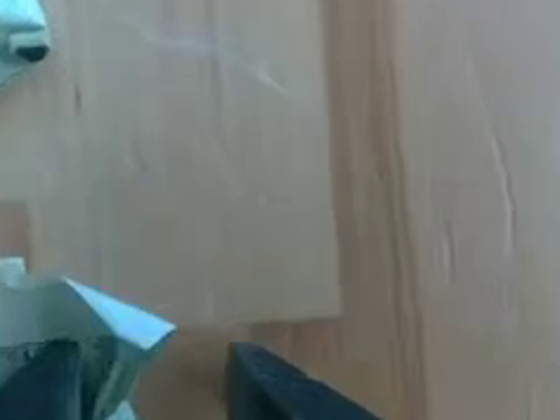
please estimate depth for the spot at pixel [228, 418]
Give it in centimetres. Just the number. 11.0
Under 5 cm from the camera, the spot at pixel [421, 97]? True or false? false
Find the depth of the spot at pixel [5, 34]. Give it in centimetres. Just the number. 9.7
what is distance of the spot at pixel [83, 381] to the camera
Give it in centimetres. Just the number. 9.8
